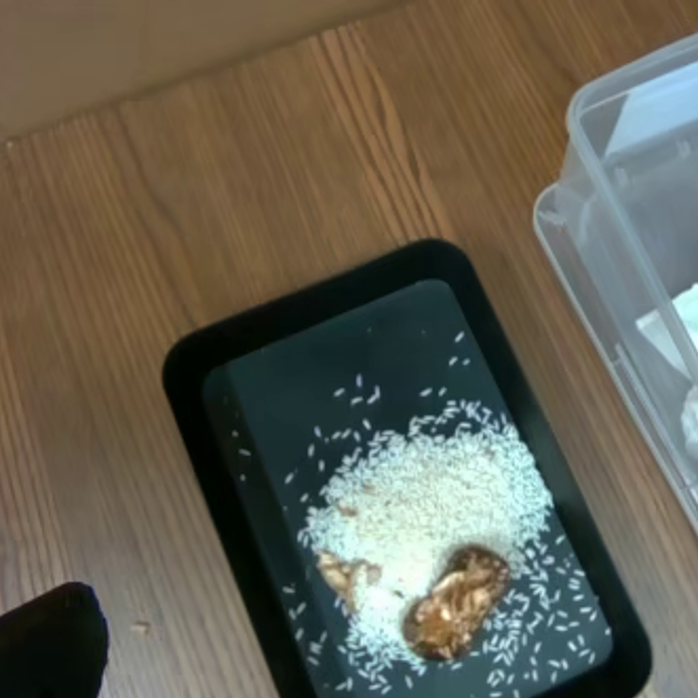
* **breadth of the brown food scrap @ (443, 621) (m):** 0.03
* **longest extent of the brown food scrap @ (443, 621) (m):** 0.07
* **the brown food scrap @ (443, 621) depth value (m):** 0.38
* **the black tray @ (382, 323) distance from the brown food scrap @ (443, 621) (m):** 0.18
